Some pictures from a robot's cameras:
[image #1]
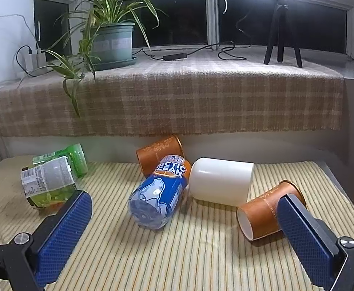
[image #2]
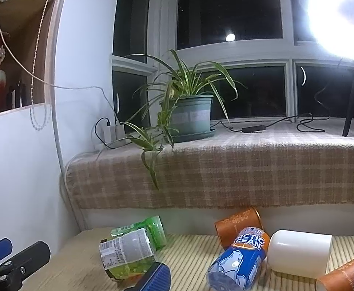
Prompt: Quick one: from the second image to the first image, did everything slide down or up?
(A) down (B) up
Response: (B) up

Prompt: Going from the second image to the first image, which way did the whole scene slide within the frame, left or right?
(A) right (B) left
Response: (B) left

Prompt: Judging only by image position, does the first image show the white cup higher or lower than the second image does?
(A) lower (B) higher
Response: (B) higher

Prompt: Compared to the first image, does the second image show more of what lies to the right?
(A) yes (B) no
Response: (B) no

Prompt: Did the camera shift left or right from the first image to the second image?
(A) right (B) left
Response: (B) left

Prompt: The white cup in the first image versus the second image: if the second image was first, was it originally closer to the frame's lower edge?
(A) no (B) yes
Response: (B) yes

